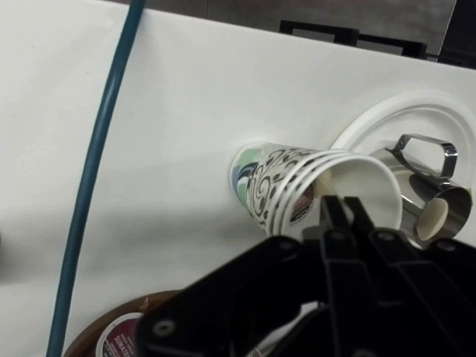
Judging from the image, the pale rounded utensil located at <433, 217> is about 36mm long.
